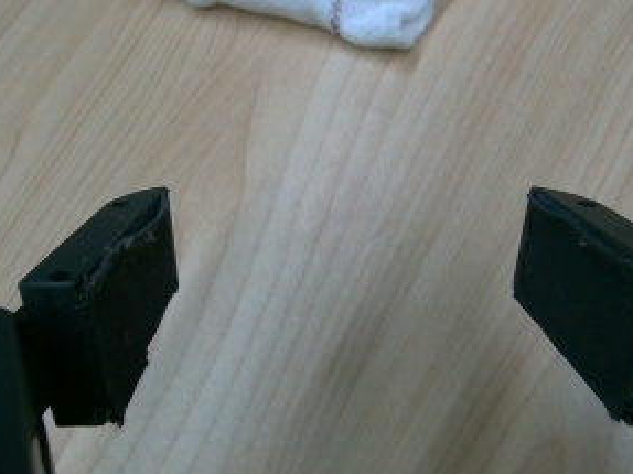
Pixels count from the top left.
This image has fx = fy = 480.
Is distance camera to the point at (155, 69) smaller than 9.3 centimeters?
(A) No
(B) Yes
(A) No
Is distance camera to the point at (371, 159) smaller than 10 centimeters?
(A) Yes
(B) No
(B) No
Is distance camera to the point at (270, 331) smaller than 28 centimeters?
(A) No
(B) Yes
(B) Yes
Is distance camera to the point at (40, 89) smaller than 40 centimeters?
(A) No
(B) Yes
(B) Yes
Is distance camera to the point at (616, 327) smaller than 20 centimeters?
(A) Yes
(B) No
(A) Yes
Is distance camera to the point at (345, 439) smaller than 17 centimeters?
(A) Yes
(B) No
(A) Yes
